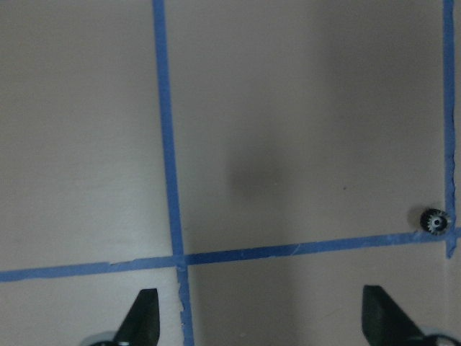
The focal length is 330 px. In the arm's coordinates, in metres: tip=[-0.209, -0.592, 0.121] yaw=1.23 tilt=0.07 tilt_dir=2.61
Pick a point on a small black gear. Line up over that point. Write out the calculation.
Small black gear: pixel (436, 221)
Going straight down, the gripper lands at: (245, 231)
Gap right in the image ≈ 0.168 m
Gap up in the image ≈ 0.007 m
Image right, in the arm's axes = (cos(yaw), sin(yaw)) = (cos(1.23), sin(1.23)) = (0.334, 0.942)
Image up, in the arm's axes = (-sin(yaw), cos(yaw)) = (-0.942, 0.334)
Move = gap right * image right + gap up * image up = 0.168 * (0.334, 0.942) + 0.007 * (-0.942, 0.334) = (0.050, 0.161) m
New position = tip + move = (-0.209, -0.592) + (0.050, 0.161) = (-0.159, -0.431) m
Length of the move = sqrt(0.050^2 + 0.161^2) = 0.169 m
Lined up already (within 0.02 m)? 0.169 >= 0.02, so no
